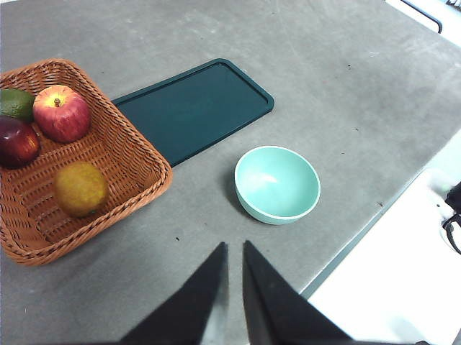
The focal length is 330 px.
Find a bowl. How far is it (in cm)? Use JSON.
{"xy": [277, 183], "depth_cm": 51.1}
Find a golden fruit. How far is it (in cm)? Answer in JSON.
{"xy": [81, 189], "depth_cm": 38.8}
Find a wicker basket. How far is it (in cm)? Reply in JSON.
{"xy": [136, 154], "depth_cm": 44.0}
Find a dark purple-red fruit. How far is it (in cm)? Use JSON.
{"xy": [18, 142], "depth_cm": 40.9}
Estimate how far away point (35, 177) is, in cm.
43.6
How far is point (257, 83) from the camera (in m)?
0.642
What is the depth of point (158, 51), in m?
0.651
